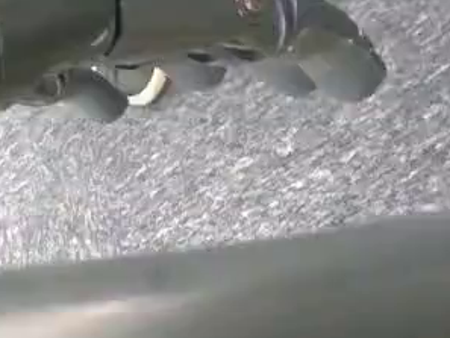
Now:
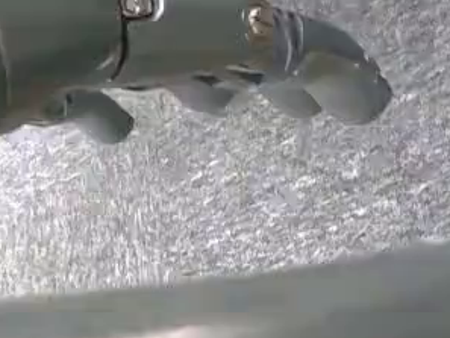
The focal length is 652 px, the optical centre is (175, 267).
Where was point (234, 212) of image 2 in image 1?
[180, 201]
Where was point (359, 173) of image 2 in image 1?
[293, 148]
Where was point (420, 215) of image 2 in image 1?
[353, 181]
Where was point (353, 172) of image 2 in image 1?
[287, 147]
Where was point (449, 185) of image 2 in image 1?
[375, 150]
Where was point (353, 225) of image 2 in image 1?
[293, 197]
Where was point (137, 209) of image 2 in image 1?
[86, 210]
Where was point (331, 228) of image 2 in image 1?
[272, 203]
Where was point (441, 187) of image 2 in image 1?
[369, 152]
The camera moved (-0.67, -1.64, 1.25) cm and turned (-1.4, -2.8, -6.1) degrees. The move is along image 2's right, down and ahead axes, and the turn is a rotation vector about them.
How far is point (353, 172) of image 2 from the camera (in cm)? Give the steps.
Match in image 1: (287, 147)
Lens distortion: small
Corrected for the turn = (287, 147) rotated by (1.4, 2.8, 6.1) degrees = (334, 144)
Parallax in y = 144 - 172 = -28 px
Pixels from centre = 144 - 267 = -123 px
Depth = (focal length · move down - pixels from centre · move ahead) / parallax = (652 · (-1.64) - (-123) · 1.25) / (-28) = (-1069.28 - (-153.75)) / (-28) = -915.53 / (-28) = 32.7 cm
